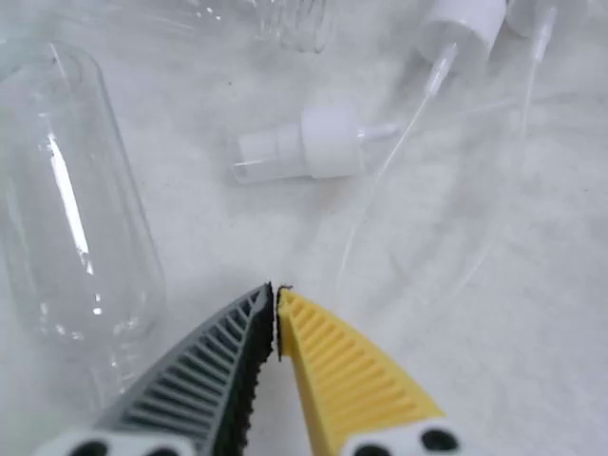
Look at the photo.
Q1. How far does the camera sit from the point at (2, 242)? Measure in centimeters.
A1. 16.2 cm.

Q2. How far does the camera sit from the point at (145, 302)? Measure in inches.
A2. 5.9 in.

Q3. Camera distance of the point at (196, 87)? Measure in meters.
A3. 0.159 m.

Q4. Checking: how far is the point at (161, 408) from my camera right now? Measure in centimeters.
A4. 8.3 cm.

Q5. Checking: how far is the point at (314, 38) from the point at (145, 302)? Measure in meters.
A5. 0.110 m.

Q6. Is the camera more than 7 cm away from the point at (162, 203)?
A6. Yes.

